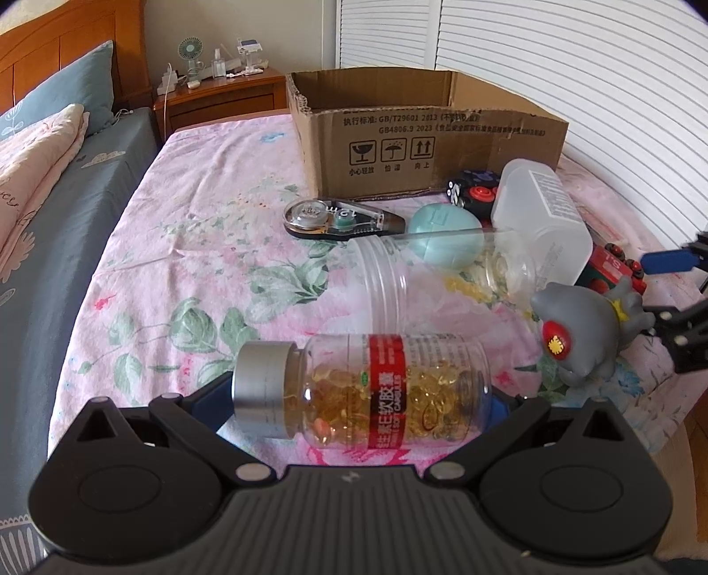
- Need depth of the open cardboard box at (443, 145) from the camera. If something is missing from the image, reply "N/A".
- About 23.7 cm.
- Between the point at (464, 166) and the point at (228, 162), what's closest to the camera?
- The point at (464, 166).
